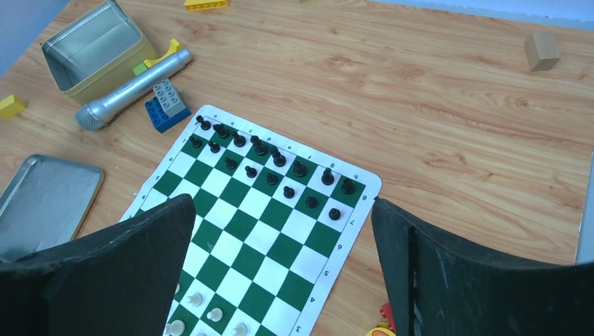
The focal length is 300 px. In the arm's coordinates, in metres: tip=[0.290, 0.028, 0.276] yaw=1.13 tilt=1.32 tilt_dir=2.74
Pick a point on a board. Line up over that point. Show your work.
Board: at (269, 248)
Spot straight below the gripper: (325, 267)
Offset right in the image ≈ -0.075 m
Offset up in the image ≈ 0.025 m
Image right, in the arm's axes = (cos(yaw), sin(yaw)) = (cos(1.13), sin(1.13)) = (0.427, 0.904)
Image up, in the arm's axes = (-sin(yaw), cos(yaw)) = (-0.904, 0.427)
Move = offset right × image right + offset up × image up = -0.075 × (0.427, 0.904) + 0.025 × (-0.904, 0.427) = (-0.055, -0.057) m
New position = tip + move = (0.290, 0.028) + (-0.055, -0.057) = (0.235, -0.029) m
Distance to move = √((-0.055)² + (-0.057)²) = 0.079 m
Already lined up (within 0.02 m)? 0.079 ≥ 0.02, so no
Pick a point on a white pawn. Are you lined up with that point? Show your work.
White pawn: at (215, 314)
Spot straight below the gripper: (325, 267)
Offset right in the image ≈ -0.142 m
Offset up in the image ≈ -0.056 m
Image right, in the arm's axes = (cos(yaw), sin(yaw)) = (cos(1.13), sin(1.13)) = (0.427, 0.904)
Image up, in the arm's axes = (-sin(yaw), cos(yaw)) = (-0.904, 0.427)
Move = offset right × image right + offset up × image up = -0.142 × (0.427, 0.904) + (-0.056) × (-0.904, 0.427) = (-0.010, -0.152) m
New position = tip + move = (0.290, 0.028) + (-0.010, -0.152) = (0.280, -0.124) m
Distance to move = √((-0.010)² + (-0.152)²) = 0.152 m
Lined up (within 0.02 m)? 0.152 ≥ 0.02, so no
